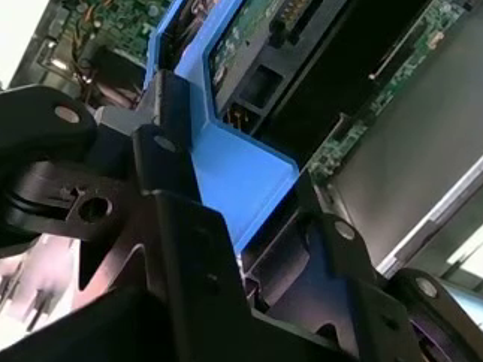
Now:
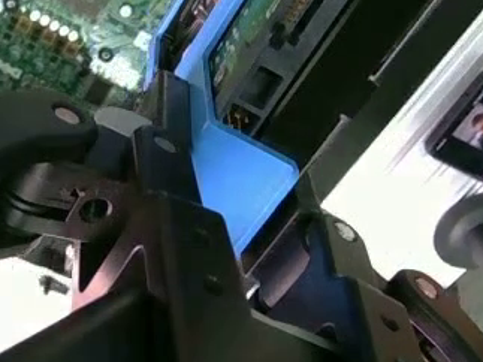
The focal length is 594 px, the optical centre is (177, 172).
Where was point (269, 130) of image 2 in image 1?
moved
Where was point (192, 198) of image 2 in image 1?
on the gripper
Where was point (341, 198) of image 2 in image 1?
hidden
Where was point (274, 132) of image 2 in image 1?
moved
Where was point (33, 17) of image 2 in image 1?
out of view
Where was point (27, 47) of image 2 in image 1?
hidden
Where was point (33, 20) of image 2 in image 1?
out of view
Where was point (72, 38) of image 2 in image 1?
hidden
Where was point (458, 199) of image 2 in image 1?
out of view
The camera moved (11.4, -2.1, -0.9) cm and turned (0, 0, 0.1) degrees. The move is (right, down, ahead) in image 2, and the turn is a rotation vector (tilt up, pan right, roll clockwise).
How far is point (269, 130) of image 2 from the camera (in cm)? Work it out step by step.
Same point in image 1: it moved, so can't triangulate
Depth ≈ 13.5 cm
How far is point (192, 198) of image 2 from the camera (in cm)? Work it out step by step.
Same point in image 1: it moves with the camera, so can't triangulate
Depth ≈ 10.5 cm
